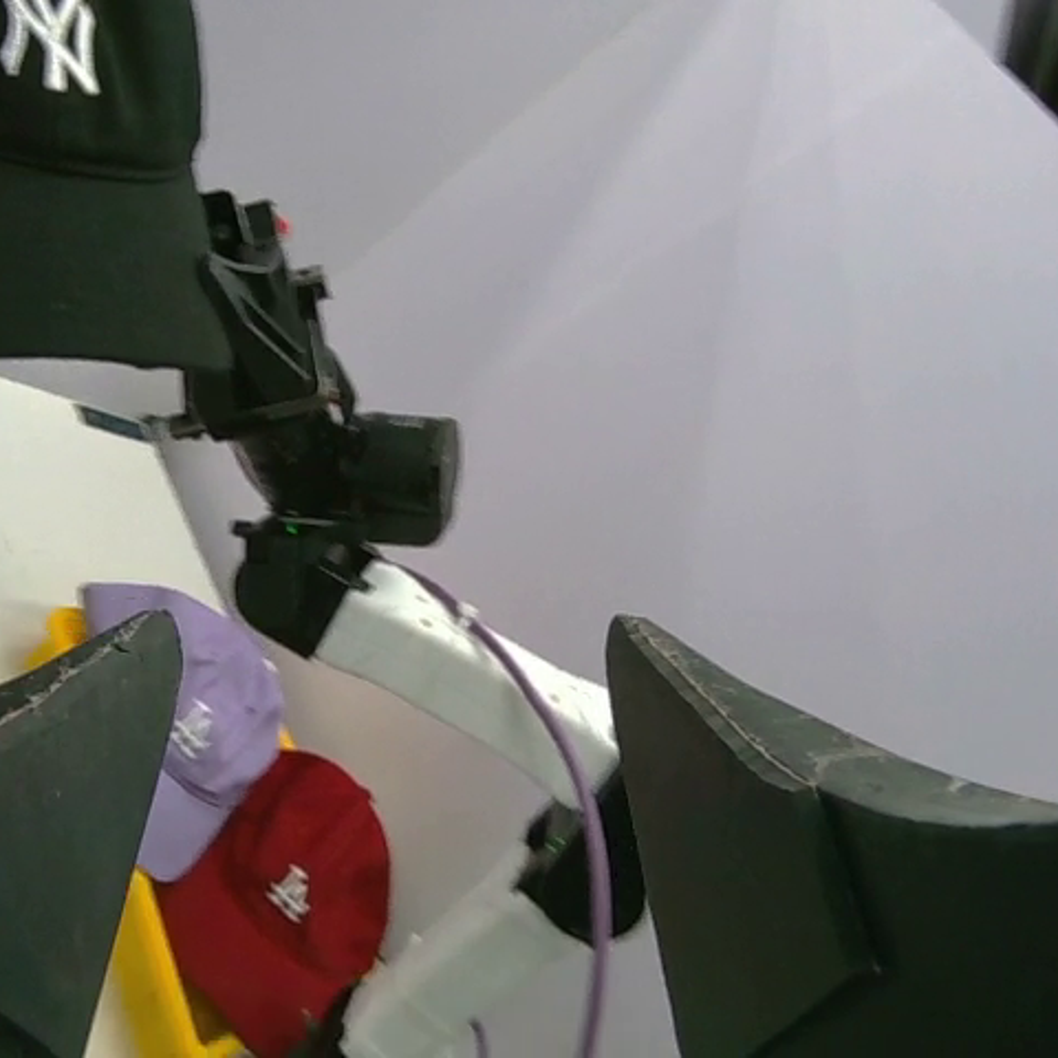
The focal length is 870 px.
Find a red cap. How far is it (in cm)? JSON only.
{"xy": [274, 924], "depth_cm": 68.5}
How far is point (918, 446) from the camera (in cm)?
75.5
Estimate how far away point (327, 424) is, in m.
0.455
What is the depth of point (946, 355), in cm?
75.1
